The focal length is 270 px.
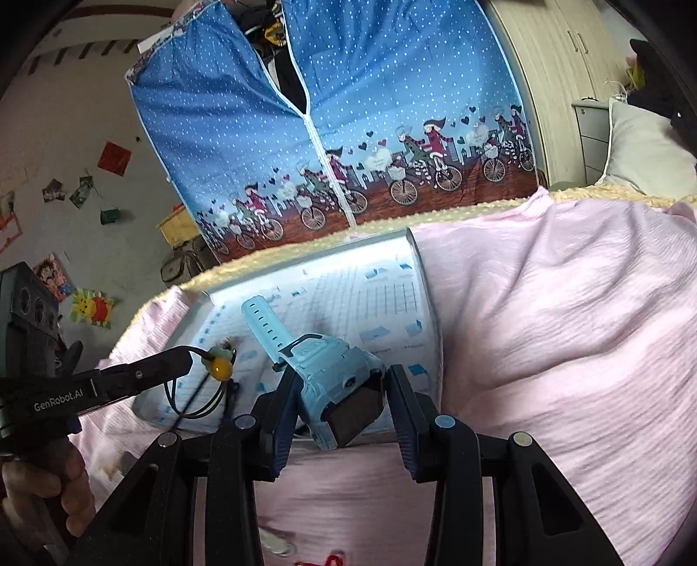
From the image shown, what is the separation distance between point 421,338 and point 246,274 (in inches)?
11.32

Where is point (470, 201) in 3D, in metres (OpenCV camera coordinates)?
(0.457, -0.370, 0.844)

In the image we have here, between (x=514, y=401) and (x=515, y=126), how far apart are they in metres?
1.004

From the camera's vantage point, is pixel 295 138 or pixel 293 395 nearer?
pixel 293 395

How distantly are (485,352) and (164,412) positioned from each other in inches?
13.99

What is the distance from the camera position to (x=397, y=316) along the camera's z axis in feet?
0.817

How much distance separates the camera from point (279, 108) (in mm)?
758

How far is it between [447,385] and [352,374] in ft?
0.340

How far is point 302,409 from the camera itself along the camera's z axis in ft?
0.322

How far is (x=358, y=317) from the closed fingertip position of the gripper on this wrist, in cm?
14.2

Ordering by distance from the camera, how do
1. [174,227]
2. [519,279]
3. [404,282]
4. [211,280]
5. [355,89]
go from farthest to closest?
[174,227]
[355,89]
[211,280]
[404,282]
[519,279]

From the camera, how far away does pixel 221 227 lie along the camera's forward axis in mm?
1128

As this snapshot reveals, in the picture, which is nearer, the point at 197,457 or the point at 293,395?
the point at 197,457

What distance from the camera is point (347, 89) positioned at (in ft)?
2.256

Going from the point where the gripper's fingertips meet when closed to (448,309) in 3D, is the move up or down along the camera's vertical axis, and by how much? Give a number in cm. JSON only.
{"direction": "up", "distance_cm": 3.1}

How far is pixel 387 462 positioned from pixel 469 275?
0.182 m

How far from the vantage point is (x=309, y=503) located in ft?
0.448

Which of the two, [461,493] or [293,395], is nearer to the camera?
[461,493]

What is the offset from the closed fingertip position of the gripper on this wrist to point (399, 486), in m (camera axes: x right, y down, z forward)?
(0.032, 0.071, 0.000)

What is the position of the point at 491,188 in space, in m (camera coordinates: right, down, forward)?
(0.535, -0.418, 0.804)

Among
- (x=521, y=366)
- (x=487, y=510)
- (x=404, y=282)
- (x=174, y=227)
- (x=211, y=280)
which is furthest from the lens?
(x=174, y=227)

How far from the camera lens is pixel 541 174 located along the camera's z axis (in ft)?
2.474

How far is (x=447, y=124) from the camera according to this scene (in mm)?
687

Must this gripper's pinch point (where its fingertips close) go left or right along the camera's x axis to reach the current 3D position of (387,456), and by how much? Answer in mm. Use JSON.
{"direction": "right", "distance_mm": 26}

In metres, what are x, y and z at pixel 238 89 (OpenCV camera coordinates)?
(-0.401, -0.818, 0.716)

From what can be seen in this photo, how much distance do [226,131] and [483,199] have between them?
1.028m

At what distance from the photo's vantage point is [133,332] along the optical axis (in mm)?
396
